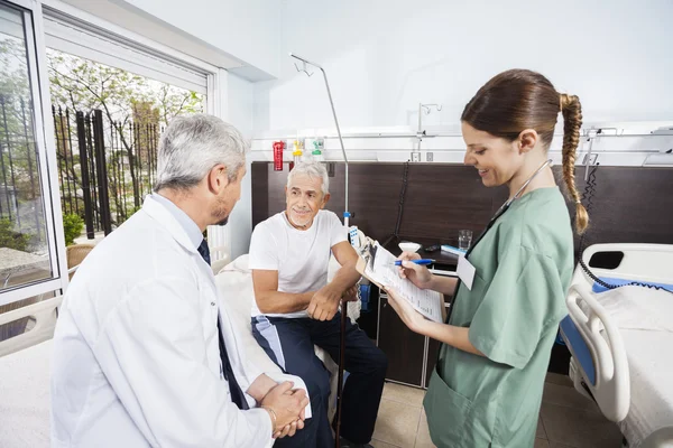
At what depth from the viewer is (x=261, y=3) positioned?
249 centimetres

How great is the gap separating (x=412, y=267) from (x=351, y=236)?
0.85m

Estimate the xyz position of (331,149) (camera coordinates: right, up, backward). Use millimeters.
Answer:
(-40, 585, -2627)

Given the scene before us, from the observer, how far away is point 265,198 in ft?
9.52

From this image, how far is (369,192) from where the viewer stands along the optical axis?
2.57 metres

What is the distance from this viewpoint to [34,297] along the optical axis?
5.69 feet

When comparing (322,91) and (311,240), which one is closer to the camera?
(311,240)

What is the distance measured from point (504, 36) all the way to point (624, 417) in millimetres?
2189

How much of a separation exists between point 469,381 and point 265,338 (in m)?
0.90

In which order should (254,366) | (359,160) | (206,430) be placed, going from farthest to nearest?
(359,160) → (254,366) → (206,430)

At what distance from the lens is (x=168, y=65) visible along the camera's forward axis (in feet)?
7.57

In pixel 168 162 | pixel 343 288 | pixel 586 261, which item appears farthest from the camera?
pixel 586 261

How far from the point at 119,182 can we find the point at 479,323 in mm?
2456

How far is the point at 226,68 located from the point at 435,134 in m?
1.67

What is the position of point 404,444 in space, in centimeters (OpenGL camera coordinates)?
(35, -112, -171)

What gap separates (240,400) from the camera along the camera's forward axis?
3.40 ft

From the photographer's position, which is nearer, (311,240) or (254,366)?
(254,366)

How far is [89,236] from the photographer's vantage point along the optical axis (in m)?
2.35

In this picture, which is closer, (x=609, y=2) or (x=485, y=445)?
(x=485, y=445)

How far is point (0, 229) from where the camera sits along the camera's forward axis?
1.55 metres

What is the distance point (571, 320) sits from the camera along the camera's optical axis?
4.64ft

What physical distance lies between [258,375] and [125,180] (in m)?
1.91

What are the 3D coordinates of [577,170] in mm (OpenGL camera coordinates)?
(1525, 338, -2123)
